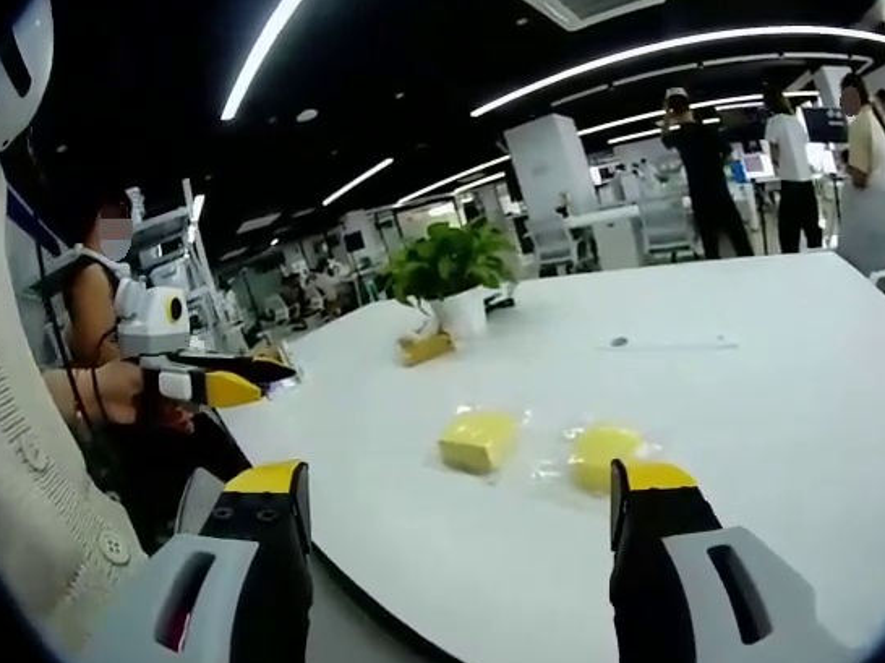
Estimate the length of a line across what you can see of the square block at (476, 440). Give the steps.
Actual span ≈ 9.8 cm
Endpoints: (442, 432), (512, 449)
Span in pixels = sqrt((512 - 442)^2 + (449 - 432)^2) = 72 px
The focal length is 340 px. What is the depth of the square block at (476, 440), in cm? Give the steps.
Depth = focal length * actual span / span in pixels = 340 * 9.8 / 72 = 46.3 cm
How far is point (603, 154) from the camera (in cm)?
535.1
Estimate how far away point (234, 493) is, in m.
0.076
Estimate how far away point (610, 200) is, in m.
5.234
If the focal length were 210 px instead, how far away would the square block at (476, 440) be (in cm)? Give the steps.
Depth = focal length * actual span / span in pixels = 210 * 9.8 / 72 = 28.6 cm
